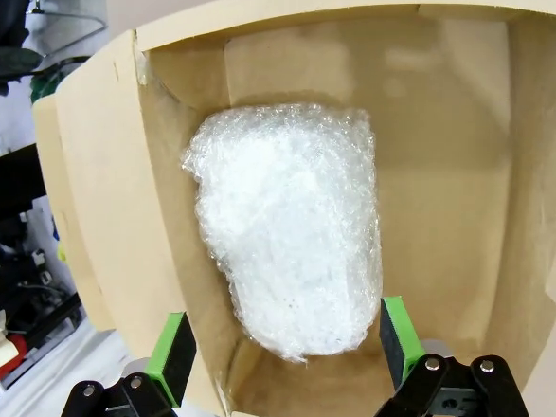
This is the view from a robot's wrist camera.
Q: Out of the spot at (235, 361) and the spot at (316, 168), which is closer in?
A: The spot at (316, 168)
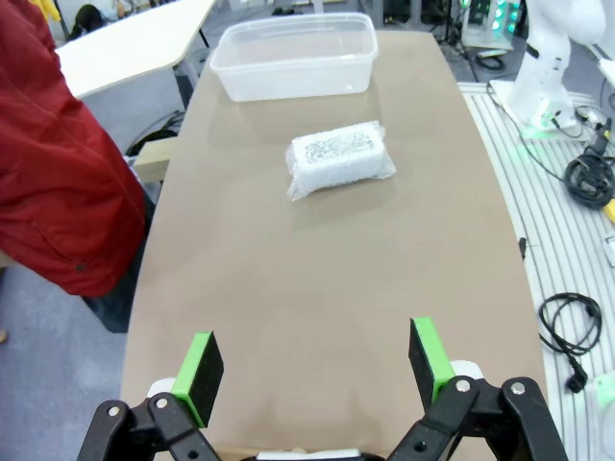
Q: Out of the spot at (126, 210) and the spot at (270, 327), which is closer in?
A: The spot at (270, 327)
